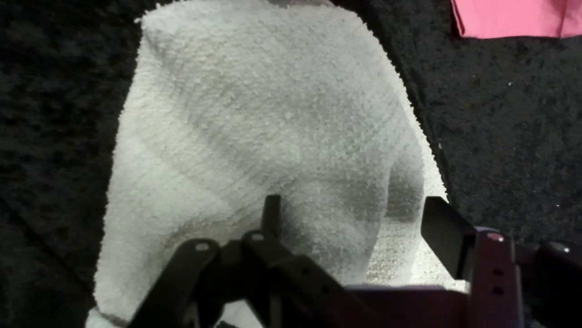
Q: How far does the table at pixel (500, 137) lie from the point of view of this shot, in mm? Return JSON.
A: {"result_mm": 240}
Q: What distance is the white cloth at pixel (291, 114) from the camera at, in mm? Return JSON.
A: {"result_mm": 150}
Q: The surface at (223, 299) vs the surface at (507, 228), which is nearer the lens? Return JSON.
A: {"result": "surface at (223, 299)"}
